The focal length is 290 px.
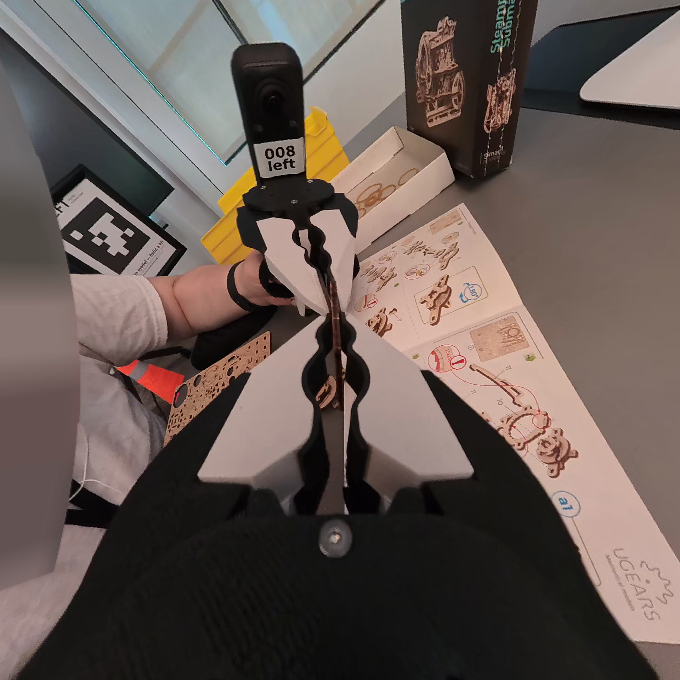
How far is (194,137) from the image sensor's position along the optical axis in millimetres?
2391

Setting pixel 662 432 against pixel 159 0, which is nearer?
pixel 662 432

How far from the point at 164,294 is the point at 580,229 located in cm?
48.2

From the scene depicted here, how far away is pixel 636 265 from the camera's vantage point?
159 millimetres

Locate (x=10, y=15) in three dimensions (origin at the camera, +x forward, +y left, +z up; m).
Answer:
(1.582, 1.830, 1.799)

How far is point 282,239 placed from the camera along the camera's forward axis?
191mm

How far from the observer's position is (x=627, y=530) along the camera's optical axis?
0.111 meters

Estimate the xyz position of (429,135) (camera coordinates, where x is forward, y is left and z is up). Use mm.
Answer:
(331, -104, 237)

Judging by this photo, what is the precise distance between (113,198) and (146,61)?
7.345 feet

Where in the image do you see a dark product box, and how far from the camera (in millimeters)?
(467,84), 234 millimeters

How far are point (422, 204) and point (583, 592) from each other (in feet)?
1.110

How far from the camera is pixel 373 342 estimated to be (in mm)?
111

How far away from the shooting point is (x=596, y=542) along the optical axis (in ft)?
0.372

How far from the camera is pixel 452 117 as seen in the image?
10.69 inches

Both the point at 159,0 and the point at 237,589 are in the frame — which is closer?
the point at 237,589

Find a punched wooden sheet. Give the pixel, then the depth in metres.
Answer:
(217, 371), 0.342 metres

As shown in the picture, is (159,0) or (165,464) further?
(159,0)

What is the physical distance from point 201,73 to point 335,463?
3100mm

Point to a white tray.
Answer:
[423, 162]

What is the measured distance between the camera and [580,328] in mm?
159
